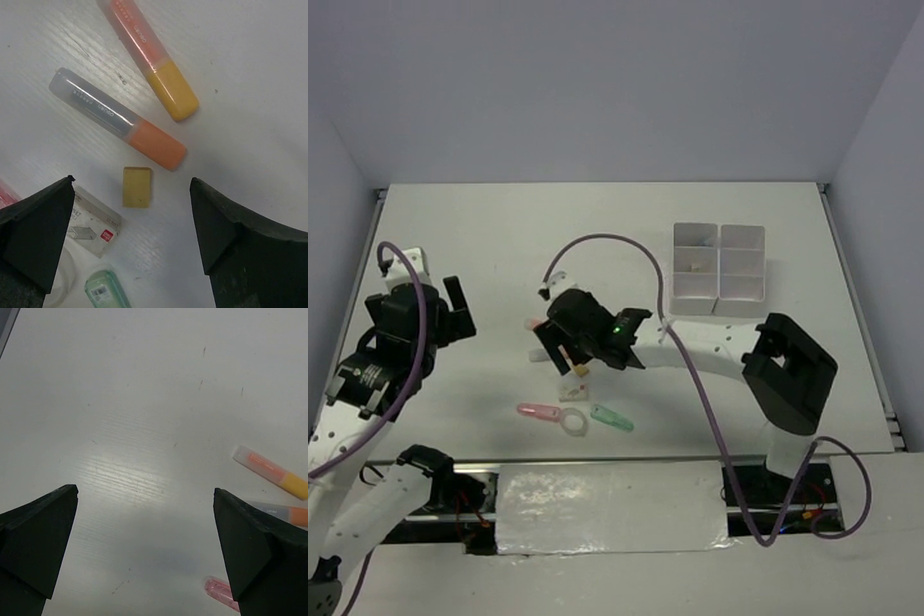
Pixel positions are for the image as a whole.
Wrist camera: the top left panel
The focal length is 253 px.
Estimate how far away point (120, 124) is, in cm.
19.3
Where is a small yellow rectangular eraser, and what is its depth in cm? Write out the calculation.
Position in the image: (136, 186)
Opposite edges: (136, 208), (138, 167)
Size in the image = sqrt((138 - 136)^2 + (208 - 167)^2) = 41 px
Actual size ≈ 3.4 cm
Depth = focal length * actual size / size in the image = 253 * 3.4 / 41 = 21.0 cm
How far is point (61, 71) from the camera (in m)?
0.195
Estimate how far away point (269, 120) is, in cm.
20.5
